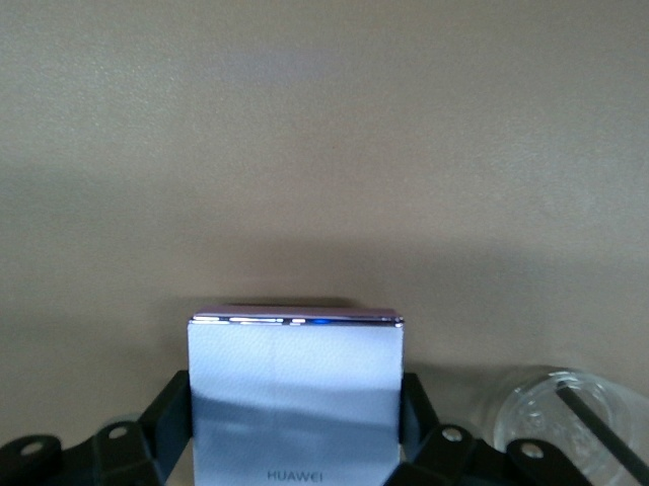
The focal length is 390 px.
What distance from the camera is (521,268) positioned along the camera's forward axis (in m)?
0.16

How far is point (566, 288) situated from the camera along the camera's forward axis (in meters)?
0.17

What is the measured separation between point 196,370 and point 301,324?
0.129 feet

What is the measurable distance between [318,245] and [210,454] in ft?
0.28

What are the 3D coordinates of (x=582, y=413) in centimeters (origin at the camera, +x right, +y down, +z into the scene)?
(10.3, 6.8, 15.7)

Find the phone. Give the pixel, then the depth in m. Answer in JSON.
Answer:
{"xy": [294, 391], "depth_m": 0.133}

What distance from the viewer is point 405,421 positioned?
0.438 feet

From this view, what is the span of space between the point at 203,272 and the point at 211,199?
2.9 centimetres

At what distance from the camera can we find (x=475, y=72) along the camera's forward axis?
0.15 meters

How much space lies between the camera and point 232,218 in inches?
5.97

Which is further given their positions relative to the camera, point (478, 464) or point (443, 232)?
point (443, 232)

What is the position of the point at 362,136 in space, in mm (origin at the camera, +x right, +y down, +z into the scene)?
(14, -42, 150)

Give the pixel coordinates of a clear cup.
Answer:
(567, 425)

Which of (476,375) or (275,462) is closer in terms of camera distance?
(275,462)

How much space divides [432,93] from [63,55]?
13.6 cm

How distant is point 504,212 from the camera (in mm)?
158

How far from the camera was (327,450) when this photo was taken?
0.14m

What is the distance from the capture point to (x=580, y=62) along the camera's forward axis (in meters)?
0.15

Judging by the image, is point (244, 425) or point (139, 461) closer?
point (139, 461)
